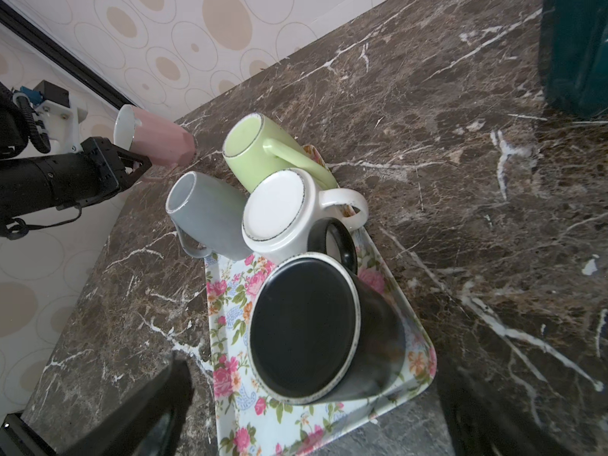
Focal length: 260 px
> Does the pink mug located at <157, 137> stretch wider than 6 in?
No.
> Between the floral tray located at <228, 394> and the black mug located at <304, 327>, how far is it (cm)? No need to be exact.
Roughly 18 cm in a straight line.
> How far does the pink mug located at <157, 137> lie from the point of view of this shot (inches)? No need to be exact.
Approximately 17 in.
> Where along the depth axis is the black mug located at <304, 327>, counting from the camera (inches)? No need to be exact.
Close to 6 in.
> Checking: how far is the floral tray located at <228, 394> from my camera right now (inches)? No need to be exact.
It's about 10 in away.
